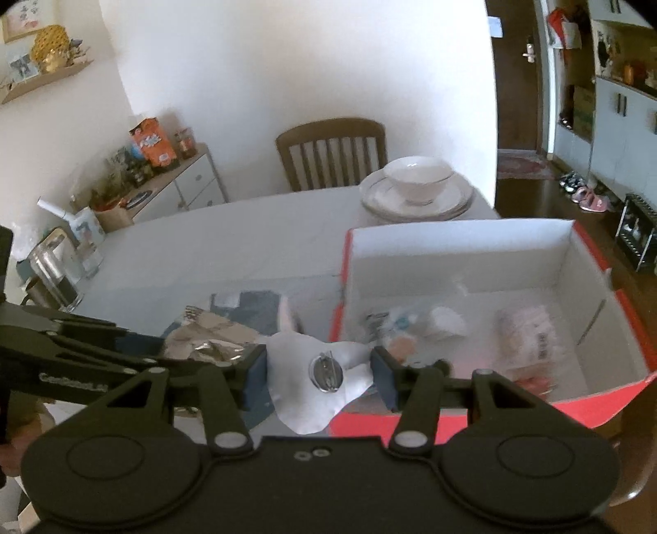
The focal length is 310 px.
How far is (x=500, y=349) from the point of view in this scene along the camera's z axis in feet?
0.962

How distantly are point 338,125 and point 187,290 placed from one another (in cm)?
90.8

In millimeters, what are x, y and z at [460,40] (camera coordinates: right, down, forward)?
(525, -910, 802)

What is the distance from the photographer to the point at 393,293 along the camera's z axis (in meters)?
0.385

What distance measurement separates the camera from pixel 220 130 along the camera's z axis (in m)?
1.214

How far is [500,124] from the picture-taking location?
2235 millimetres

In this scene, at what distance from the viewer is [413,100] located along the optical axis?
1022 millimetres

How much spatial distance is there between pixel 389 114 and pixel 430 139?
198 millimetres

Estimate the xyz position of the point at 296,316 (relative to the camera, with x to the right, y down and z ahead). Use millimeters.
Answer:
(-34, 47, 406)

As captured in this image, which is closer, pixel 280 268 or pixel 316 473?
pixel 316 473

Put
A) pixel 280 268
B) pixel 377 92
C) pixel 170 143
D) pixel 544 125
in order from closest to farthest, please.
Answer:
pixel 280 268 < pixel 377 92 < pixel 170 143 < pixel 544 125

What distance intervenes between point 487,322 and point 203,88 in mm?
1366

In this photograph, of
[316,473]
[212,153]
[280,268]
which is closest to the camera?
[316,473]

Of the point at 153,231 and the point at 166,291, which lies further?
the point at 153,231

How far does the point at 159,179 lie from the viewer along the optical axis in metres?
1.098

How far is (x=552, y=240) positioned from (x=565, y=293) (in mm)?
72

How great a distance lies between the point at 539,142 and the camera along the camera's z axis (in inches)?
87.18

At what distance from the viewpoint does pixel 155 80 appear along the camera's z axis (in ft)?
3.404

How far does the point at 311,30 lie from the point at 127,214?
3.101 ft

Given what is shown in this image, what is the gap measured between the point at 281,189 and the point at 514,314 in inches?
50.30

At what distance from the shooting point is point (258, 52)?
95.6cm

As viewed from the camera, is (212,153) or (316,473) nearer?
(316,473)

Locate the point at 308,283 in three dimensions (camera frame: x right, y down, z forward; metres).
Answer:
(-0.019, 0.003, 0.451)
